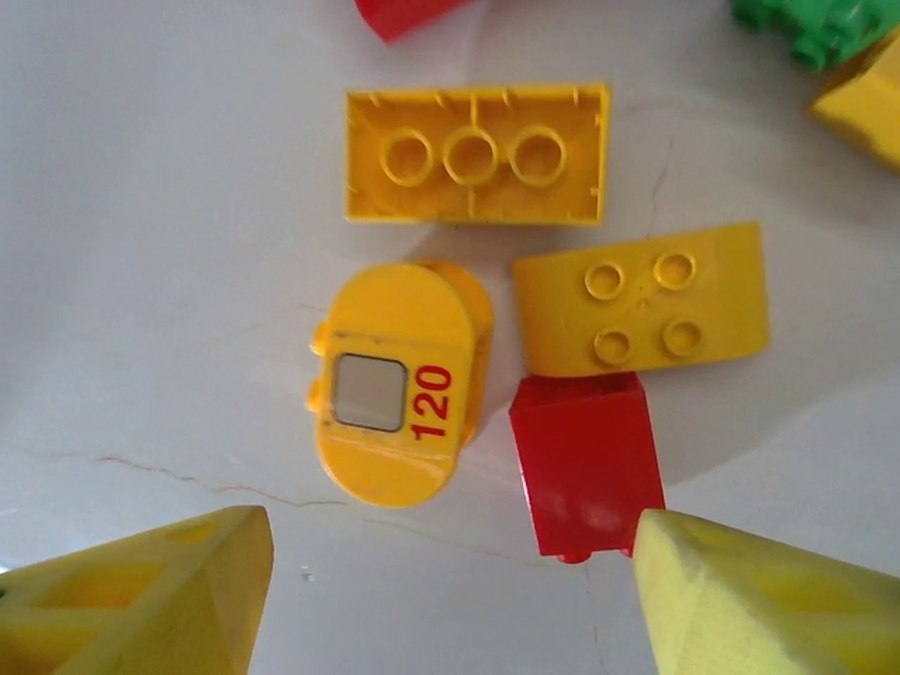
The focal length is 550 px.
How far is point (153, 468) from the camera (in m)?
0.20
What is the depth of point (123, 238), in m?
0.18
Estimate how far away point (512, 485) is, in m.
0.17
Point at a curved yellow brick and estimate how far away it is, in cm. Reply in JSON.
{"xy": [643, 298], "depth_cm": 13.1}
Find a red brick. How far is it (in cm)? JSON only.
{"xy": [584, 471], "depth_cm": 12.9}
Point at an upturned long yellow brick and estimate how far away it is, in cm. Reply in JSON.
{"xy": [478, 155], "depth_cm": 13.4}
